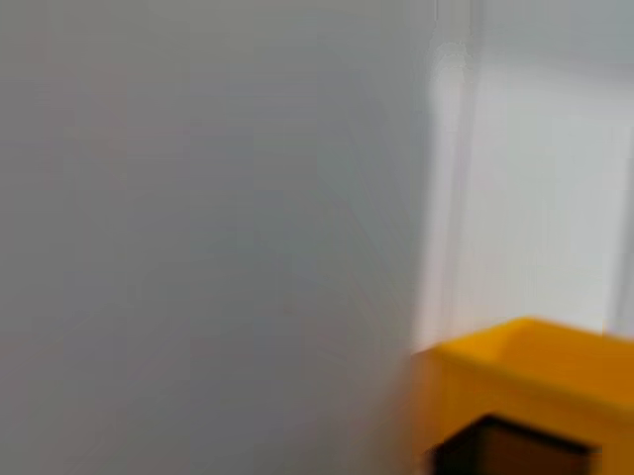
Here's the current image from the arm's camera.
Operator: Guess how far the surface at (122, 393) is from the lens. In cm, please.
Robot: Roughly 45.5 cm from the viewpoint.
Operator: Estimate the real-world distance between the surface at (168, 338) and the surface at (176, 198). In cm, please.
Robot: Roughly 11.0 cm.
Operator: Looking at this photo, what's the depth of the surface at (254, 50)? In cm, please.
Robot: About 46.9 cm.
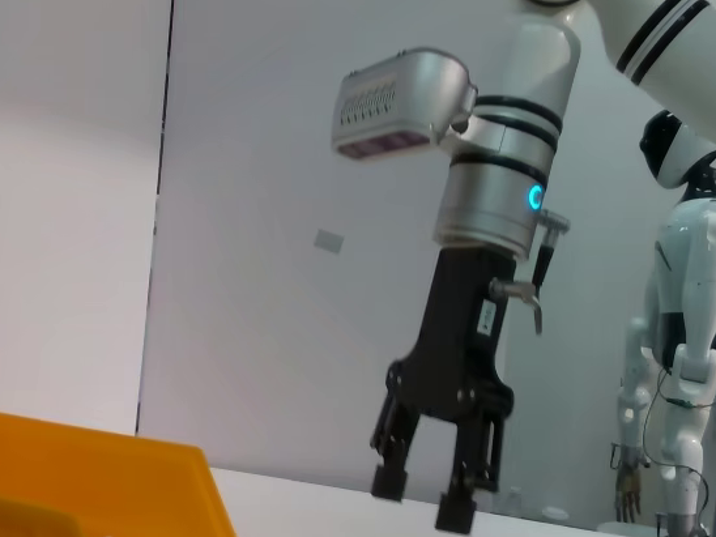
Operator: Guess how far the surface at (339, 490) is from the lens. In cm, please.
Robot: Roughly 82.9 cm from the viewpoint.
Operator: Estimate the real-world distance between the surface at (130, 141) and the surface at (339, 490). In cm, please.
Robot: Roughly 41.7 cm.
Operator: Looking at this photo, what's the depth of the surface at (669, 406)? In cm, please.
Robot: About 171.6 cm.
